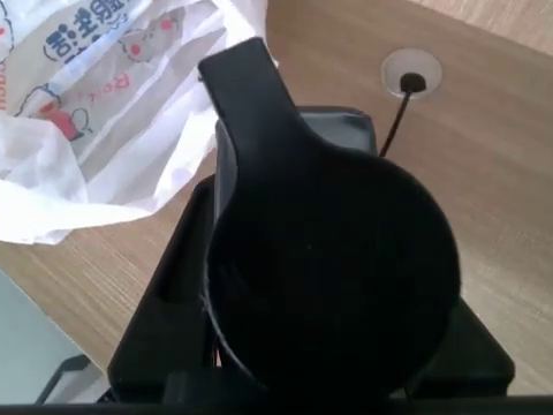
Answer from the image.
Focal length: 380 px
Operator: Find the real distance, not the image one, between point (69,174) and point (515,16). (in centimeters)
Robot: around 45.7 cm
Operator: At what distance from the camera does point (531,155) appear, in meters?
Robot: around 0.348 m
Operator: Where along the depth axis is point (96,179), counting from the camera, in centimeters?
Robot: around 37.2 cm
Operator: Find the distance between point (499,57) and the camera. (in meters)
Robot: around 0.379 m
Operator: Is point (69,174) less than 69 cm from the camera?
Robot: yes
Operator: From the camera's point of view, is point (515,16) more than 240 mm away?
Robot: yes
